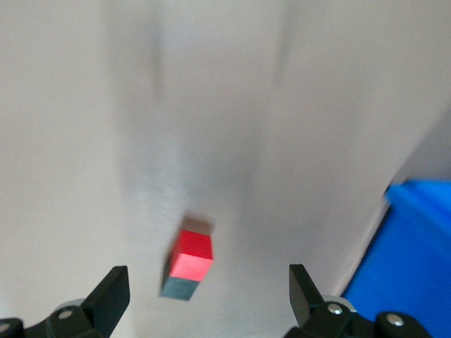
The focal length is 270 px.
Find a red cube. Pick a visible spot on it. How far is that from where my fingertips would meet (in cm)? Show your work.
Where the fingertips would meet: pixel (209, 269), depth ≈ 16.4 cm
Red cube: pixel (192, 257), depth ≈ 27.0 cm
Forward = object depth - fingertip depth = 27.0 - 16.4 = 10.6 cm
Right of the fingertips ≈ -2.4 cm
Down from the fingertips ≈ 2.7 cm
Distance = √(forward² + right² + down²) = √(10.6² + (-2.4)² + 2.7²) = 11.2 cm
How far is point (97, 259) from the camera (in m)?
0.30
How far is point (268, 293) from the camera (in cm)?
37.2
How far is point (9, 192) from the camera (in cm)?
24.9
